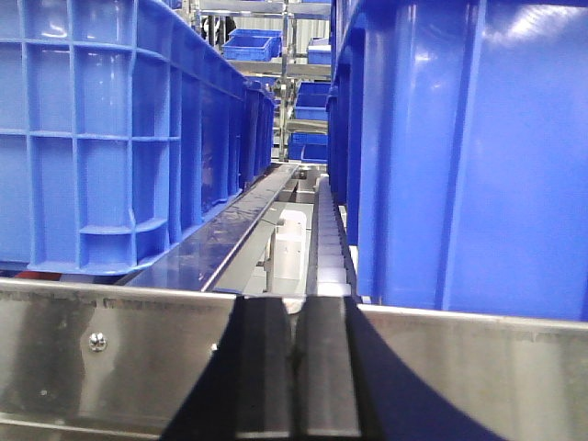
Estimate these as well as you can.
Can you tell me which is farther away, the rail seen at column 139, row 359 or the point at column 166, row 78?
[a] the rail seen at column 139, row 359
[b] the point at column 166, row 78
b
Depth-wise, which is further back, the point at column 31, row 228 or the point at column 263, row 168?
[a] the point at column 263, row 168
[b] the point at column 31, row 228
a
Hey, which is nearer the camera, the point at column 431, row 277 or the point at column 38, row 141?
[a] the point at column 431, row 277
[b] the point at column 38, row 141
a
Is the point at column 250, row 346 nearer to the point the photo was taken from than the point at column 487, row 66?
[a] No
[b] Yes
b
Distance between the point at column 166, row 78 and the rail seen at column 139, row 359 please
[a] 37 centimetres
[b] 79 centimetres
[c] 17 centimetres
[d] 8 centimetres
c
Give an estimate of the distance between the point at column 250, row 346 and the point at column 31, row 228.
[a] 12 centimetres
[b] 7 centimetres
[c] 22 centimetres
c
